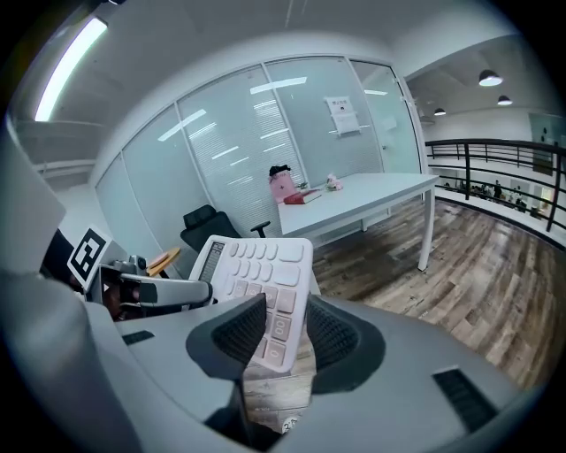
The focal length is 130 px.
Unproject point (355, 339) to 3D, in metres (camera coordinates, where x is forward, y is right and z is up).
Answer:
(0.054, 0.037, -0.059)

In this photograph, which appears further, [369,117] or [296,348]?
[369,117]

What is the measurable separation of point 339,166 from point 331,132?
420 millimetres

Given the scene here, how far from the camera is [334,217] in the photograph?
0.541m

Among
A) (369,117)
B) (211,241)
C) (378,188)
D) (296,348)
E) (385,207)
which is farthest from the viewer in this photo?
(369,117)

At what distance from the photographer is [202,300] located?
123 millimetres

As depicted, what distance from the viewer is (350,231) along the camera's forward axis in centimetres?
174.8

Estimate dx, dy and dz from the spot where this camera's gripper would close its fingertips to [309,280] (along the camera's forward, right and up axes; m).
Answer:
(0.004, 0.027, 0.008)

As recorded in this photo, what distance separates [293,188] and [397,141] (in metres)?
1.853

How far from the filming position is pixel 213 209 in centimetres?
135.4

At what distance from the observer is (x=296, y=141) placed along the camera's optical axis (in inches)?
51.75

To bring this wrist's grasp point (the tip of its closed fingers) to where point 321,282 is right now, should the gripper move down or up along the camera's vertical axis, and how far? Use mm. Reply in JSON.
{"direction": "down", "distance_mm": 469}

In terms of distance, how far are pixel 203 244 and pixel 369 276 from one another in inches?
62.74

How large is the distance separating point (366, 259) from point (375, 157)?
1323mm

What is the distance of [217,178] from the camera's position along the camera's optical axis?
1.356 meters

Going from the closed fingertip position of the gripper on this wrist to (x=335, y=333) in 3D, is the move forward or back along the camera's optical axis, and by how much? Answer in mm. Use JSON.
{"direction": "back", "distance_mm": 37}

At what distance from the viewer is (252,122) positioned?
119.1 centimetres

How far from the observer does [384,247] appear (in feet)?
4.188

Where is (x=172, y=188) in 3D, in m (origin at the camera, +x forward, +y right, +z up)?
(1.308, -1.390, 0.503)

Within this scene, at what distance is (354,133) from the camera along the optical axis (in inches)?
52.01

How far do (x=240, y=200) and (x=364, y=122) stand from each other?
6.035 ft

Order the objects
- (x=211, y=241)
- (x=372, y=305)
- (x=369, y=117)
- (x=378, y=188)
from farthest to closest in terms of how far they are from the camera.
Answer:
(x=369, y=117), (x=372, y=305), (x=378, y=188), (x=211, y=241)

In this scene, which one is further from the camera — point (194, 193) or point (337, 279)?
point (194, 193)

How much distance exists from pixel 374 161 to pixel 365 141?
11.46 inches

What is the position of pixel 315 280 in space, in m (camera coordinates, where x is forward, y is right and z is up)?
(0.687, 0.162, -0.282)

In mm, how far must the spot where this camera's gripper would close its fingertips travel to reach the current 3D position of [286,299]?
11

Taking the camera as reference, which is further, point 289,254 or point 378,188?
point 378,188
